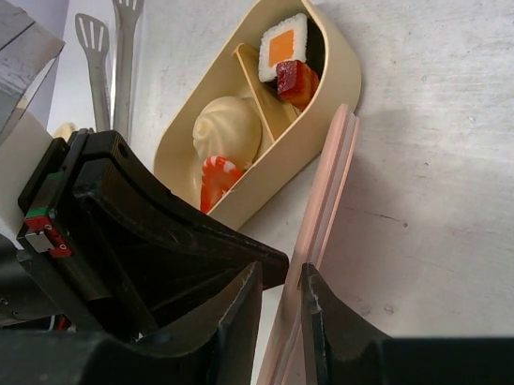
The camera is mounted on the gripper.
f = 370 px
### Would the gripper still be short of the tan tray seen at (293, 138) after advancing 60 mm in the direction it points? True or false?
True.

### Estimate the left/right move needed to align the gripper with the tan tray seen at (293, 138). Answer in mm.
4 mm to the right.

